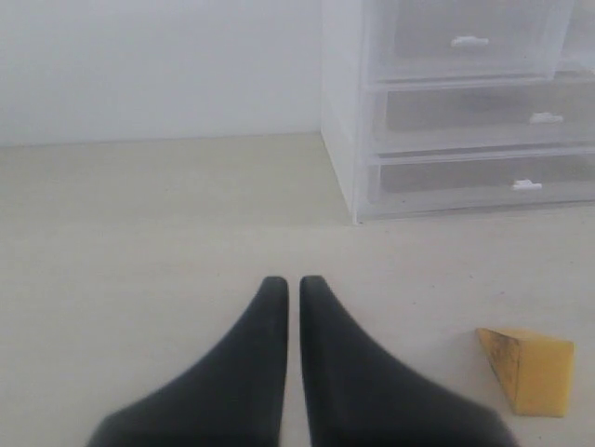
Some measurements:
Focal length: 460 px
### how far past the yellow sponge located at x=530, y=368 is the spot at pixel x=284, y=98, depth-wise
About 14.4 inches

### Where along the depth axis is the spot at pixel x=160, y=90, counting from the camera?
About 25.2 inches

### Would you say the spot at pixel x=110, y=174 or the spot at pixel x=68, y=237 is farther from the camera?
The spot at pixel x=110, y=174

### Estimate the camera's range to the spot at pixel x=345, y=221.
About 19.5 inches

### The spot at pixel x=283, y=242 is how far from the camera?
About 18.3 inches

